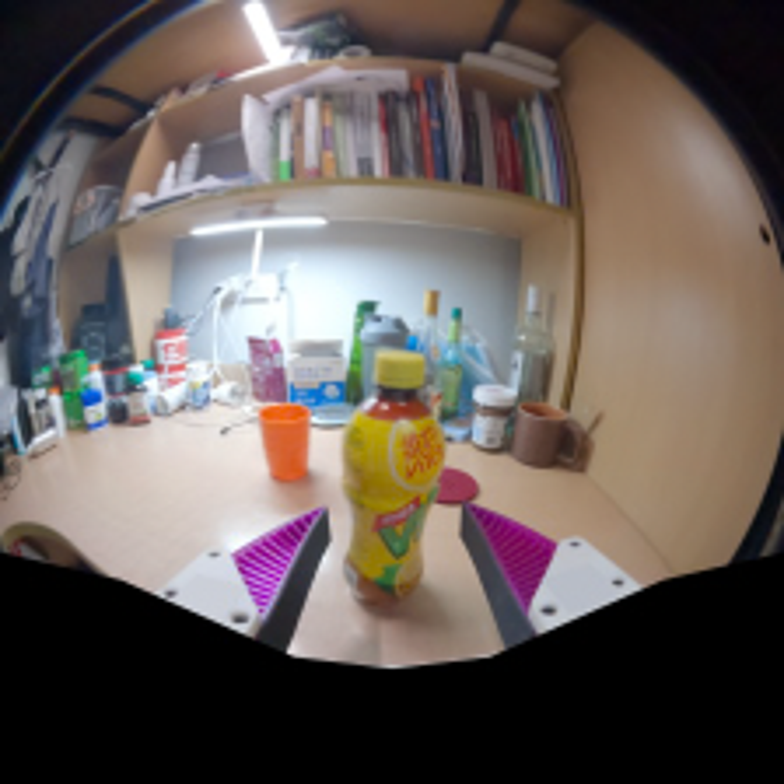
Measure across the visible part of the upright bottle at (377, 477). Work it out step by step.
Actual size ≈ 5.8 cm
Opposite edges: (344, 477), (439, 477)
Apparent size = 439 − 344 = 95 px
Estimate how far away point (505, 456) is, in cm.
51.6
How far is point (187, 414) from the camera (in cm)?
58.1
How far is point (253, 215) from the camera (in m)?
0.48
